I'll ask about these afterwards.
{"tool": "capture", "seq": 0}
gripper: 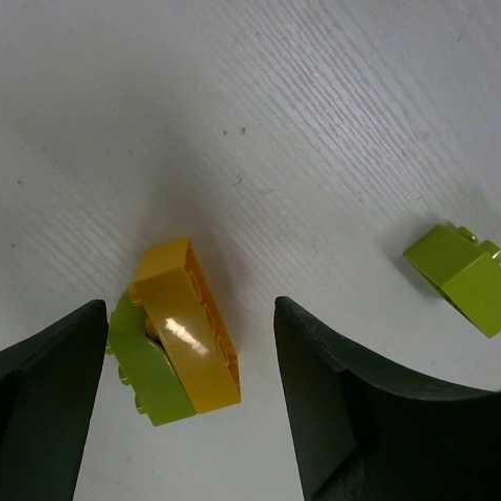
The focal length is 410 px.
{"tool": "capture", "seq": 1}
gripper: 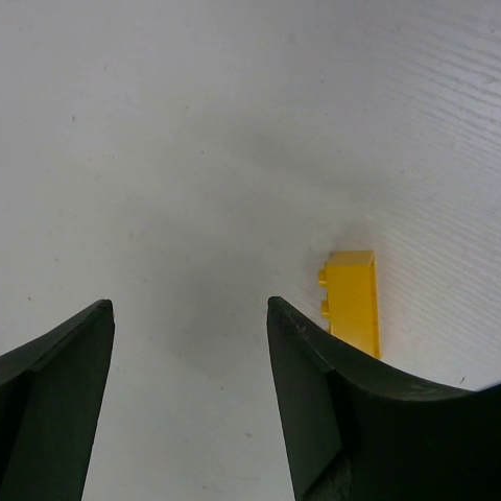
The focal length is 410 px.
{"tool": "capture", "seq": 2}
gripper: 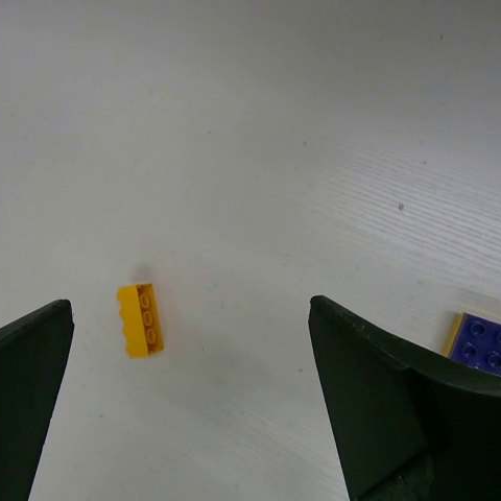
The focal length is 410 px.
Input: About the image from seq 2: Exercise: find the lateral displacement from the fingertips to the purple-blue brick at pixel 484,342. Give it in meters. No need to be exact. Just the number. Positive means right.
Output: 0.19
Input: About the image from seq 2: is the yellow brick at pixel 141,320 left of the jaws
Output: Yes.
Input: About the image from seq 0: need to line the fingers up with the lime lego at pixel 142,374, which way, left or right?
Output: left
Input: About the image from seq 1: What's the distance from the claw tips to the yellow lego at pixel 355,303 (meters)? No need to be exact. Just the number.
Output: 0.08
